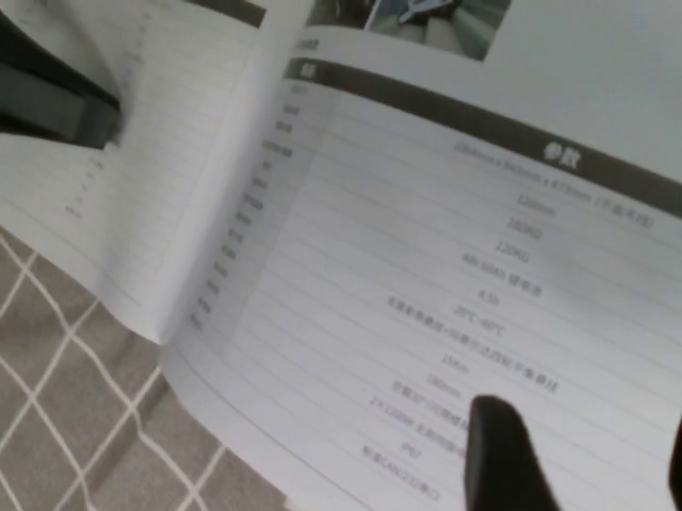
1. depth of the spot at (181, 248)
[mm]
About 255 mm.
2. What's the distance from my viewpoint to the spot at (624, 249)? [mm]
The camera is 173 mm from the spot at (624, 249).
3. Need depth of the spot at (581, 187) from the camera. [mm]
179 mm.
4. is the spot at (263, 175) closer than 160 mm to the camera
no
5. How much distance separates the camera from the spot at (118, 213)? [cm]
That's 27.3 cm.
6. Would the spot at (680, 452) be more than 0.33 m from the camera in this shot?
no
